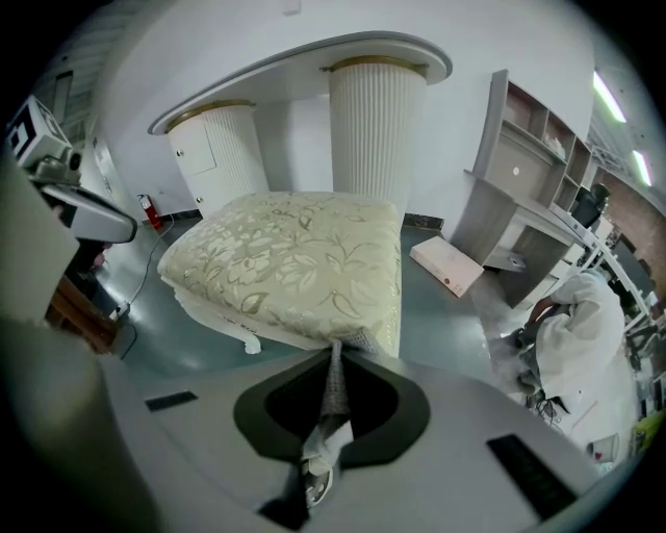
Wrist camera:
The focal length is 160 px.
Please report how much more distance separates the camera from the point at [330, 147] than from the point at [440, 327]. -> About 0.262 m.
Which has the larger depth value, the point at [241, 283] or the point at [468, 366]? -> The point at [468, 366].
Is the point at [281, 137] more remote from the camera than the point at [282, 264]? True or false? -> True.
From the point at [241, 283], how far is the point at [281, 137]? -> About 1.037 m.
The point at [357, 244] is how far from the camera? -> About 0.153 m.
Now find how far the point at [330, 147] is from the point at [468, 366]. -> About 1.191 m.
